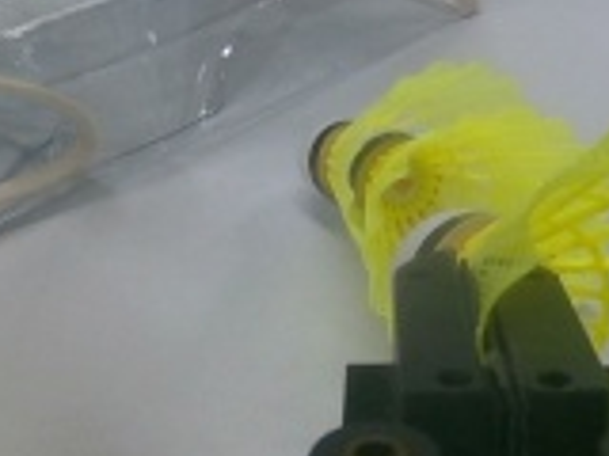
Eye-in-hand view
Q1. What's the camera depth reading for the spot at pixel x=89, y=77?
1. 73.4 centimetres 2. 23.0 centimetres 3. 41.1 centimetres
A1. 3.

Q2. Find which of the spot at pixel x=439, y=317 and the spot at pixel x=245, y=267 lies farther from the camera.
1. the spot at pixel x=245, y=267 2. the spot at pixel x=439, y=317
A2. 1.

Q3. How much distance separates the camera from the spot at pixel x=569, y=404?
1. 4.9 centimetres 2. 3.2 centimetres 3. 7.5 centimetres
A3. 3.

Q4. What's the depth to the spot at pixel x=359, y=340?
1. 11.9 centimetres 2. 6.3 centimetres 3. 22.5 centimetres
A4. 3.

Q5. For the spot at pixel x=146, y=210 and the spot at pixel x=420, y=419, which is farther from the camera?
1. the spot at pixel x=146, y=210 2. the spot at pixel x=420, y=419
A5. 1.

